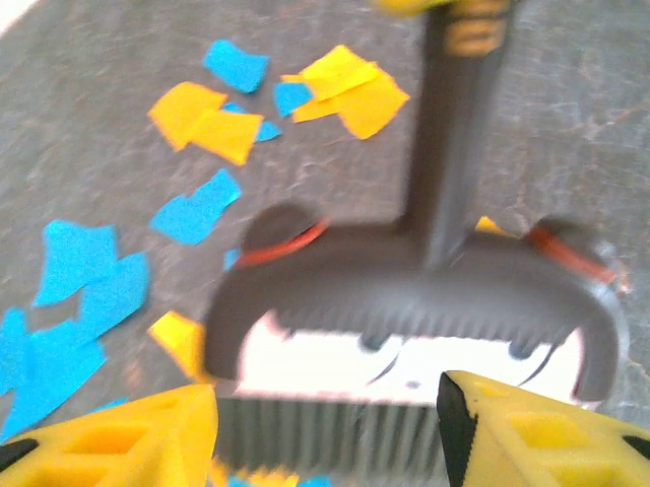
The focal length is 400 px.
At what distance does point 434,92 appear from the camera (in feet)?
0.341

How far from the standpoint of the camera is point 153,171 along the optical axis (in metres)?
0.348

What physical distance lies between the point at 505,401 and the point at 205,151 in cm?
32.9

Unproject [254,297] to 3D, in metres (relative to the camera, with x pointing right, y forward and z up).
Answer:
(-0.021, 0.127, -0.017)

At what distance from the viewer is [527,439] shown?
68 millimetres

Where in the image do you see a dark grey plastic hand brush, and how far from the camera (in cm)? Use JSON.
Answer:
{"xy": [406, 295], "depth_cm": 12.3}

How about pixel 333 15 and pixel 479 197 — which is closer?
pixel 479 197

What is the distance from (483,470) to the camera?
2.60 inches

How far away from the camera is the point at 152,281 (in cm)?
31.3

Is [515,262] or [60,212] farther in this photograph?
[60,212]

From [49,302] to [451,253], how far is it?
1.051ft

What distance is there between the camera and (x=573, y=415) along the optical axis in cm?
6.6

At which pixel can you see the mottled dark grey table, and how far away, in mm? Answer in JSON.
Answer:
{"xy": [103, 60], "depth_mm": 398}

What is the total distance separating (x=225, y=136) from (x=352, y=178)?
12.0cm

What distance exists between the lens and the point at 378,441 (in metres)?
0.145

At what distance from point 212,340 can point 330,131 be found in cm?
25.3

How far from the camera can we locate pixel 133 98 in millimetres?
378

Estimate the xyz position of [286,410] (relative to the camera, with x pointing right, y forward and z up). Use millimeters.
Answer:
(-12, 141, -59)

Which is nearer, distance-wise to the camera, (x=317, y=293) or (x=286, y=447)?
(x=317, y=293)
